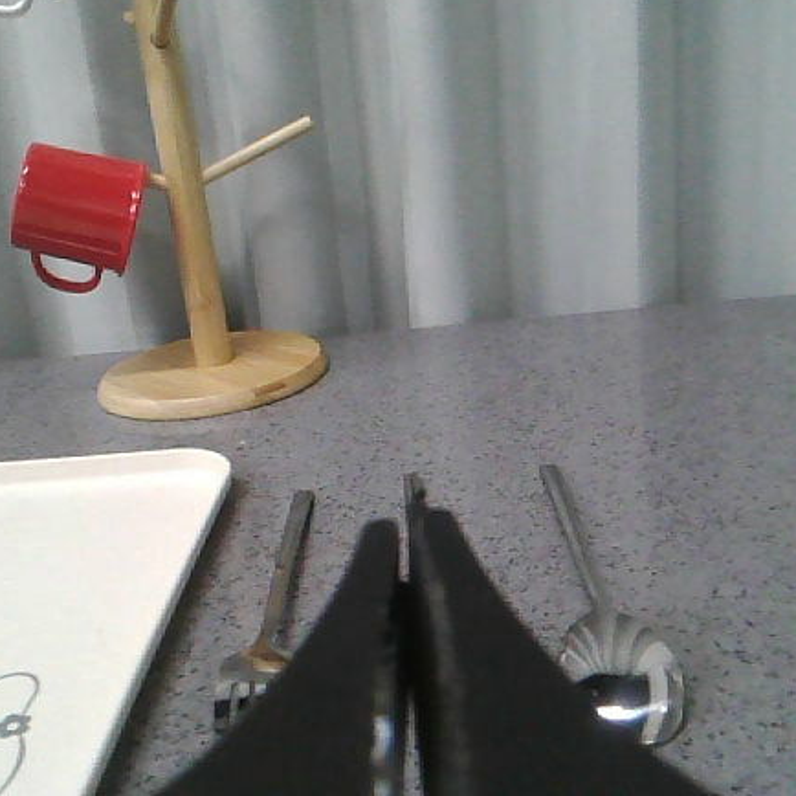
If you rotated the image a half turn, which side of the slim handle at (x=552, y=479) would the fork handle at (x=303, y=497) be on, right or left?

Right

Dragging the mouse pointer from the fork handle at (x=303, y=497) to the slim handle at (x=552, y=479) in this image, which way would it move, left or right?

Right

